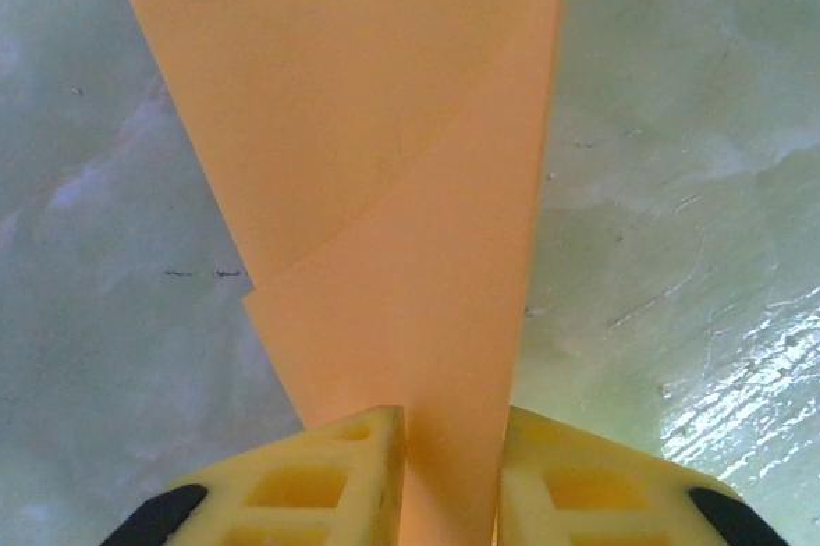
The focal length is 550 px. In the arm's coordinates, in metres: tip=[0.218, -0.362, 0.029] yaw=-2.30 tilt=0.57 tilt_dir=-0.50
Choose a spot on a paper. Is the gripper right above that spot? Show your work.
Paper: at (368, 146)
Spot straight below the gripper: (443, 399)
Offset right in the picture ≈ -0.017 m
Offset up in the picture ≈ 0.046 m
Picture right, in the arm's axes = (cos(yaw), sin(yaw)) = (cos(-2.30), sin(-2.30)) = (-0.666, -0.746)
Picture up, in the arm's axes = (-sin(yaw), cos(yaw)) = (0.746, -0.666)
Move = offset right * picture right + offset up * picture up = -0.017 * (-0.666, -0.746) + 0.046 * (0.746, -0.666) = (0.046, -0.018) m
New position = tip + move = (0.218, -0.362) + (0.046, -0.018) = (0.264, -0.380) m
Length of the move = sqrt(0.046^2 + (-0.018)^2) = 0.049 m
Lined up (within 0.02 m)? 0.049 >= 0.02, so no
